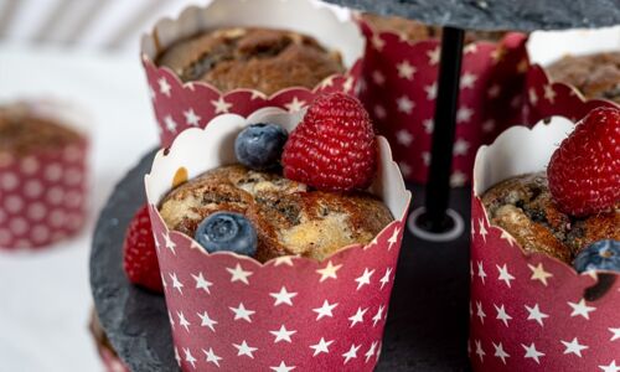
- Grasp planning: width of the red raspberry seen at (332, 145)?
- 2.5 cm
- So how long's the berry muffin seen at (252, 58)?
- 6.0 cm
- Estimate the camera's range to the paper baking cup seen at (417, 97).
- 47.6 cm
